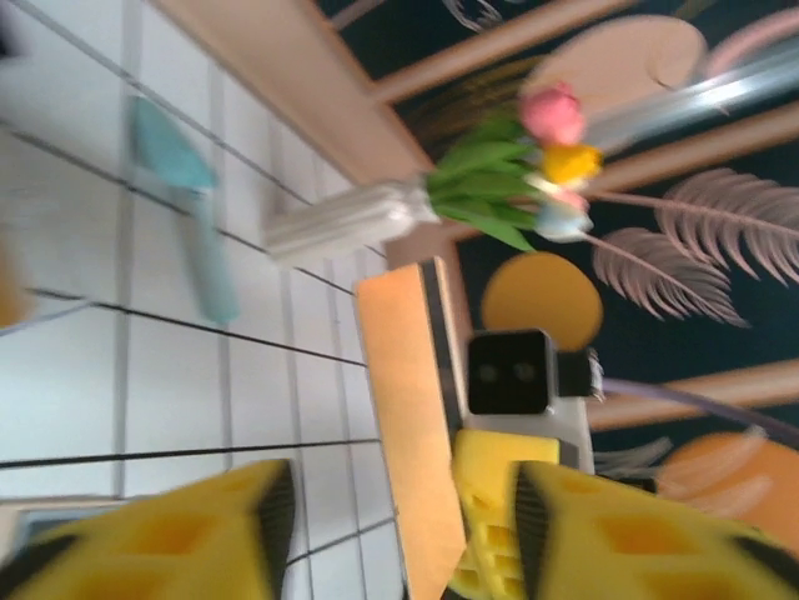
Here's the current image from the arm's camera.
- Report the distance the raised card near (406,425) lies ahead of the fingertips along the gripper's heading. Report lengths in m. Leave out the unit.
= 0.039
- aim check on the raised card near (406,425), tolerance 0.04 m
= Yep.
